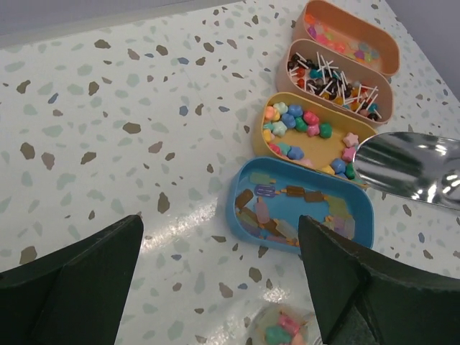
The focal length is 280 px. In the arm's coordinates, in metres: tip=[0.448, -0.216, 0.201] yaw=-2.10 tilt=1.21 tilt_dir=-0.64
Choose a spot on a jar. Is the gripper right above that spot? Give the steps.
Jar: at (284, 330)
Going straight down, the gripper lands at: (180, 252)
Offset right in the picture ≈ 0.111 m
Offset up in the picture ≈ -0.082 m
Picture right, in the arm's axes = (cos(yaw), sin(yaw)) = (cos(-2.10), sin(-2.10)) = (-0.505, -0.863)
Picture up, in the arm's axes = (-sin(yaw), cos(yaw)) = (0.863, -0.505)
Move = offset right · picture right + offset up · picture up = 0.111 · (-0.505, -0.863) + (-0.082) · (0.863, -0.505) = (-0.127, -0.054) m
Target = tip + move = (0.448, -0.216) + (-0.127, -0.054) = (0.321, -0.270) m
Length of the move = √((-0.127)² + (-0.054)²) = 0.138 m
Lined up (within 0.02 m)? 0.138 ≥ 0.02, so no
